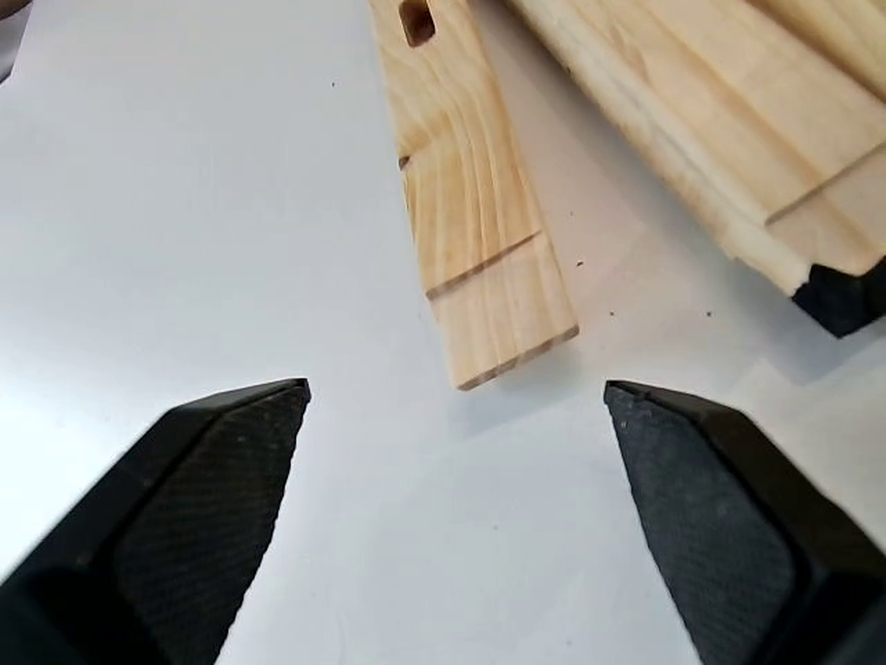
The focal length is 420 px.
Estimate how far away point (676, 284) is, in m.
0.107
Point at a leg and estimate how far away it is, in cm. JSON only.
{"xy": [464, 208], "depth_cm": 11.9}
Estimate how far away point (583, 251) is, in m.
0.119
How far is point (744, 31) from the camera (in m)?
0.101
